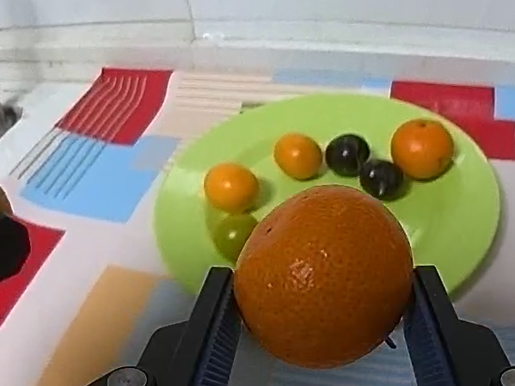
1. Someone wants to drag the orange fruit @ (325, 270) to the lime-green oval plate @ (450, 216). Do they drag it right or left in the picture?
right
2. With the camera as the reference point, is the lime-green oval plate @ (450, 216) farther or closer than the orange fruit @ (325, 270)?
farther
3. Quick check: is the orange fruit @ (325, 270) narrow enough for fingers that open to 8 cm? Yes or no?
yes
